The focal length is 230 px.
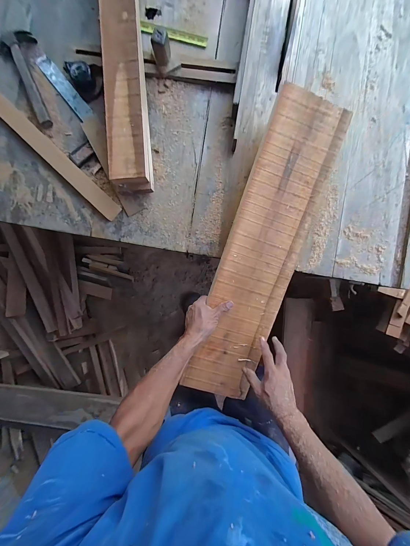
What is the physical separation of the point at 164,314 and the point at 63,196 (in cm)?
83.3

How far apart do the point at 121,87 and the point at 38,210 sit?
37.4 centimetres

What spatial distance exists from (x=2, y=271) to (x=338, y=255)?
1433 millimetres

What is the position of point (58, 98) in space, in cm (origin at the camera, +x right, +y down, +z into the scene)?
(-39.0, -46.6, 61.4)

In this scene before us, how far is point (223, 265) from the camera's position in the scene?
0.544 metres

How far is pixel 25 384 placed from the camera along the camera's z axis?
4.554 ft

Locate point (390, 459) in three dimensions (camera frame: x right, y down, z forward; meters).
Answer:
(1.032, 1.038, 1.280)

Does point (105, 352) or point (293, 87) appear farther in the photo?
point (105, 352)

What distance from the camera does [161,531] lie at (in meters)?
0.201

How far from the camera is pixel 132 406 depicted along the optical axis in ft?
1.347

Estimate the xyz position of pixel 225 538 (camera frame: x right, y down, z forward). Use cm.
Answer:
(1.6, 21.4, 18.5)

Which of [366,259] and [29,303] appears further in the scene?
[29,303]

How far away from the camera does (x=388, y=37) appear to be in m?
0.611

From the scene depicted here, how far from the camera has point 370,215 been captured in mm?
593

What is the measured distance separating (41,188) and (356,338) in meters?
1.438

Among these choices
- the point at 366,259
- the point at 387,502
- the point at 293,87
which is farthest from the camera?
the point at 387,502

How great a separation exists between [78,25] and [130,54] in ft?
0.824

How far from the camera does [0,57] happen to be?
62.6cm

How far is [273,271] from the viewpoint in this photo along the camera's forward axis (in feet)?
1.829

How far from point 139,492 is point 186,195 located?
22.32 inches

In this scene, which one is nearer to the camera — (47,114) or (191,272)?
(47,114)

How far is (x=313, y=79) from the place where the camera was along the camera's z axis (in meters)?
0.606

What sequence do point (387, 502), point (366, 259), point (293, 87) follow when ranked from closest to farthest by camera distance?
point (293, 87) → point (366, 259) → point (387, 502)
